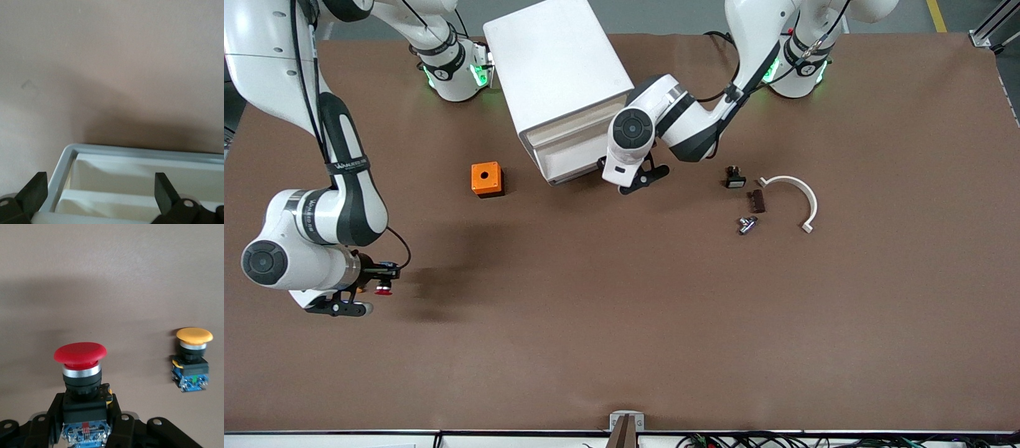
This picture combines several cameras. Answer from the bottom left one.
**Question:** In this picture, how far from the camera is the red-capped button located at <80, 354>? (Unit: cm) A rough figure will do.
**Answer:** That's 12 cm.

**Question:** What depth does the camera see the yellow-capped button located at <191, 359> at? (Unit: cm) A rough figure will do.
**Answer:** I'd say 22 cm.

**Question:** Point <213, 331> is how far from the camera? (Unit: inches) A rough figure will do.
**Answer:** 9 in, roughly.

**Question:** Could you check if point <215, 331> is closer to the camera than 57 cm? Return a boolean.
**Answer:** True

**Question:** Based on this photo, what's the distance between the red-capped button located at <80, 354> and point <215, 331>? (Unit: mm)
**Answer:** They're about 195 mm apart.

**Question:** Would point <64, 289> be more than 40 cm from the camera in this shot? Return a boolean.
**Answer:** False

